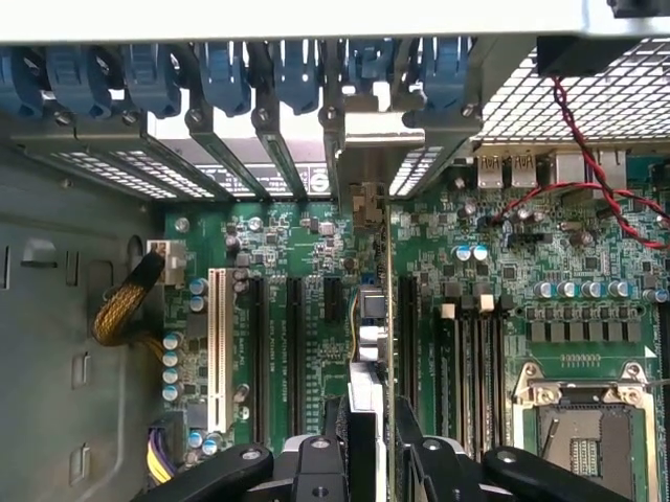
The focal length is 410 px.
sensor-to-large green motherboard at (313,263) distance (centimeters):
23.2
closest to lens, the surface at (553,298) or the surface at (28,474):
surface at (28,474)
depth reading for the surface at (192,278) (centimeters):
23.2
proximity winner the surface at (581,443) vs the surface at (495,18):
surface at (495,18)
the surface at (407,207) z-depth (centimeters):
23.3
